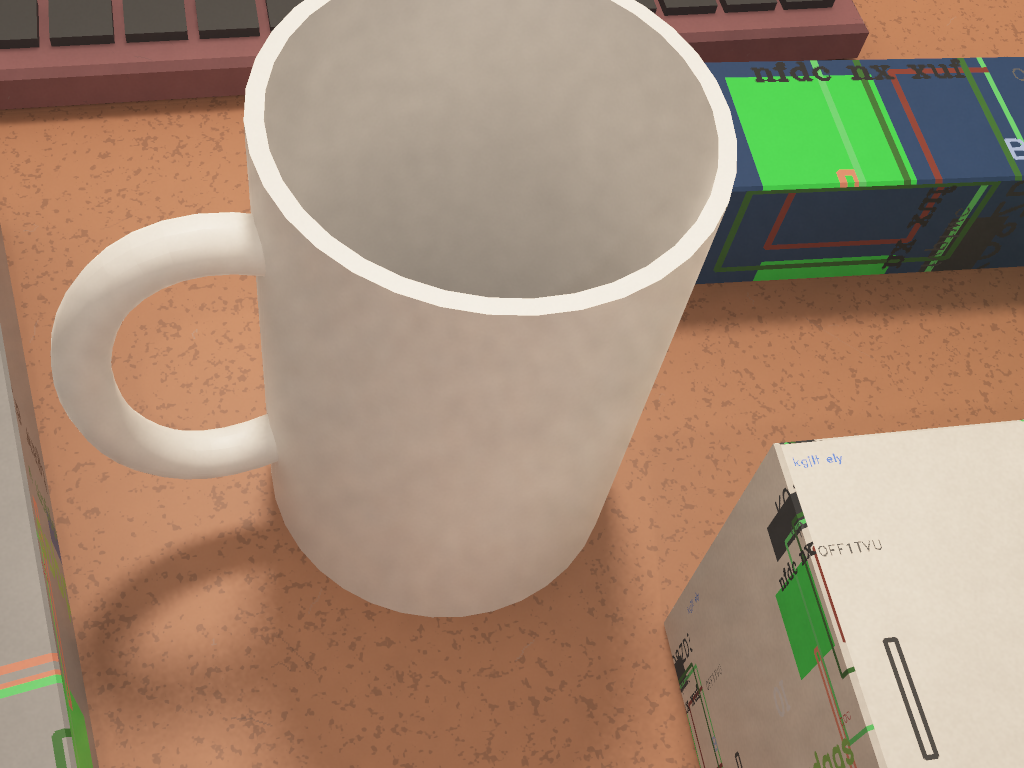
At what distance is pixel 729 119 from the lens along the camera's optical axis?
0.199 meters

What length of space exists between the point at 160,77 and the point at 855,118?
18.2cm

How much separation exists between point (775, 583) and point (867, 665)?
0.088 feet

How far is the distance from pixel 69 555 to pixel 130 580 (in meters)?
0.014

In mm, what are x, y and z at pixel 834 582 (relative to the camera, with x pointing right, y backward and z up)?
(50, -190, -31)

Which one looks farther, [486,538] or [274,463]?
[274,463]

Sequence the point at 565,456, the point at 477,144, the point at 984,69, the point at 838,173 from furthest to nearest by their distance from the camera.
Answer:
the point at 984,69, the point at 838,173, the point at 477,144, the point at 565,456

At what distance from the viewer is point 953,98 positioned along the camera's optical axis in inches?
12.59

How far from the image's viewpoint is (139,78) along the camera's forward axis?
32.5 centimetres

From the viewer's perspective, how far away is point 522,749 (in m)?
0.252

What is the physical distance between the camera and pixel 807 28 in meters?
0.366

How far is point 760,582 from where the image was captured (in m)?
0.214

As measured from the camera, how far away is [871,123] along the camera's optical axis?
0.311 metres

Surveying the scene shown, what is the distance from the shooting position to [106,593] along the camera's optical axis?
259 millimetres

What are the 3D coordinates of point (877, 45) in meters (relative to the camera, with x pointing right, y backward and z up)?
(0.115, -0.386, 0.107)

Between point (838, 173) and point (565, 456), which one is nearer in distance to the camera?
point (565, 456)

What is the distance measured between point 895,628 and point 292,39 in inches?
5.22

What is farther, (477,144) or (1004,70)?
(1004,70)

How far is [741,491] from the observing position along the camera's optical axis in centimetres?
29.2

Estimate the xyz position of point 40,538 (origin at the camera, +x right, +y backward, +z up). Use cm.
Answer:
(-8.8, -23.0, -2.9)

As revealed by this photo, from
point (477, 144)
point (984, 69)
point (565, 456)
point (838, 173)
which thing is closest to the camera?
point (565, 456)

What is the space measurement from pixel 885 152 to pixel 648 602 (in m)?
0.128

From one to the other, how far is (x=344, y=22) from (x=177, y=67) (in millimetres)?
133
